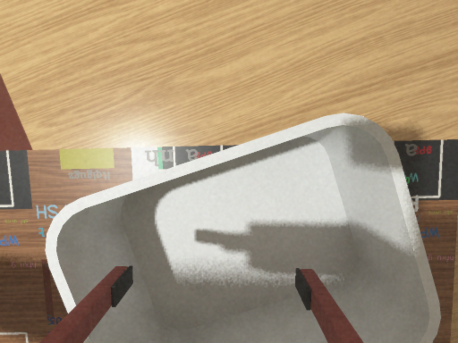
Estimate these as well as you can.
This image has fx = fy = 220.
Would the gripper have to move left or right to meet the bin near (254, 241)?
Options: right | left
right
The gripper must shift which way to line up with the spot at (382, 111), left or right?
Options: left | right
right
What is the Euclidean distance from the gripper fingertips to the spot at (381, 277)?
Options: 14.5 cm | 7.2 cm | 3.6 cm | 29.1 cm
14.5 cm
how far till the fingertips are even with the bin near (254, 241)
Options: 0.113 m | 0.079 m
0.079 m
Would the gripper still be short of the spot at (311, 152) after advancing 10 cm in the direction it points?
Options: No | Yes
No
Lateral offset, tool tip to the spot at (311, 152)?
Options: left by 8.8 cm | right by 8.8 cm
right by 8.8 cm
